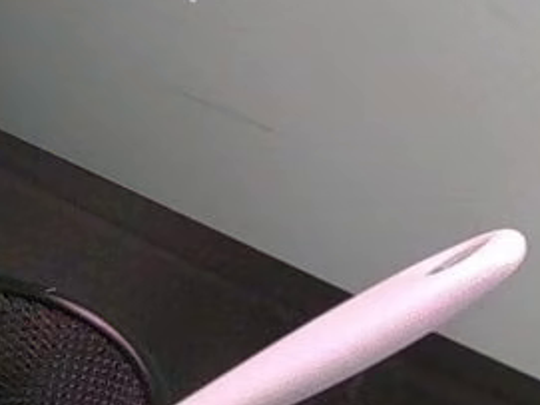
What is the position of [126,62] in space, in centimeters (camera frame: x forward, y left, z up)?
(77.7, 13.9, 13.6)

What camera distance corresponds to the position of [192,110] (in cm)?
77.2

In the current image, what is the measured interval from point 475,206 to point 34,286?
0.564m

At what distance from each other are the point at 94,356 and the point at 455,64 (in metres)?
0.536

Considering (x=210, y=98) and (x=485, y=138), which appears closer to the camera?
(x=485, y=138)

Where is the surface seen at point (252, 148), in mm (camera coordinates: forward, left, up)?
(765, 17, 52)

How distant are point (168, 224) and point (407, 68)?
32.2cm

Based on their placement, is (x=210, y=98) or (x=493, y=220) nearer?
(x=493, y=220)

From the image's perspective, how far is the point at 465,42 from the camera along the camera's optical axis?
2.165 feet

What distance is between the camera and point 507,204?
0.698 meters

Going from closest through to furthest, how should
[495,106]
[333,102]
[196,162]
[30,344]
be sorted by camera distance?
[30,344] < [495,106] < [333,102] < [196,162]

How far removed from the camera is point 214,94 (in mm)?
758

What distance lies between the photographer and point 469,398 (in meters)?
0.391

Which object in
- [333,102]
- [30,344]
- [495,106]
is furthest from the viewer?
[333,102]

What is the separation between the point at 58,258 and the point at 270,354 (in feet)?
0.933

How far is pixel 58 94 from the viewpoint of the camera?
2.679ft

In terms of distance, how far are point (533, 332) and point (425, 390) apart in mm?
390

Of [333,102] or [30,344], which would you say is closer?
[30,344]

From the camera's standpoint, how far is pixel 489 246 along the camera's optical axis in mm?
114

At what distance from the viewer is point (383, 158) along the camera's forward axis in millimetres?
723

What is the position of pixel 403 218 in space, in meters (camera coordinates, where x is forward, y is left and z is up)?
(0.738, -0.127, -0.015)

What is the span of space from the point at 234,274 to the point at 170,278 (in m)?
0.037

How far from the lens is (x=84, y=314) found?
0.656ft
